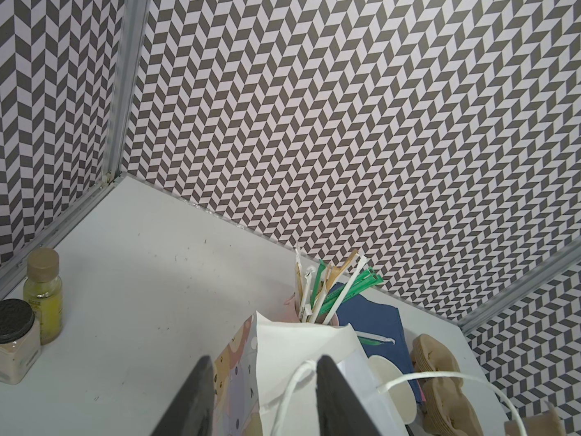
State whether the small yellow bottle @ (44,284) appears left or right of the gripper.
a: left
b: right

a

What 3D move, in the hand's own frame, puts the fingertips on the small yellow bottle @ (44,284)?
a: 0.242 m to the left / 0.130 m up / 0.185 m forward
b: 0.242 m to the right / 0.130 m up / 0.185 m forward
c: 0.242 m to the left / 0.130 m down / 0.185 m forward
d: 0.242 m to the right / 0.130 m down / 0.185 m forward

c

